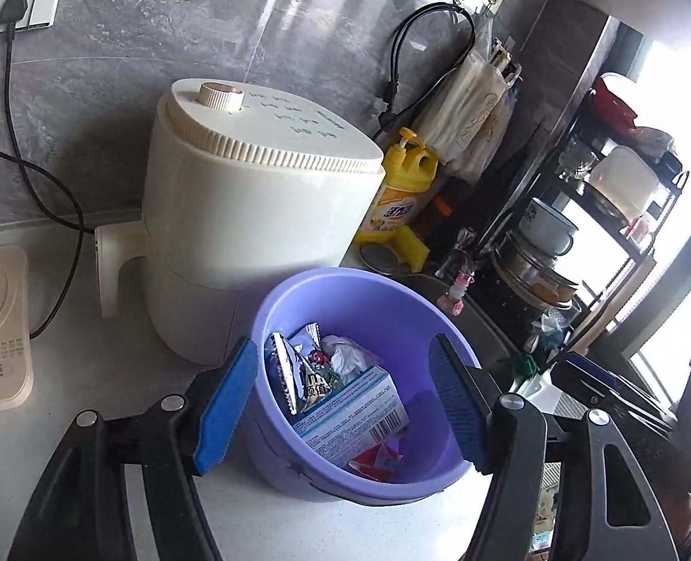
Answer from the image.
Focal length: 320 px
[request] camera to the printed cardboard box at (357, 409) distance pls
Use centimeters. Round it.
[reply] 23 centimeters.
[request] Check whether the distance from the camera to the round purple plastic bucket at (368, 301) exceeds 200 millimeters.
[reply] Yes.
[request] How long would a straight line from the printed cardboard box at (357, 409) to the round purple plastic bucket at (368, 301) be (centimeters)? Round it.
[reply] 11 centimeters.
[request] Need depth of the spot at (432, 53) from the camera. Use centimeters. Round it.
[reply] 44 centimeters.
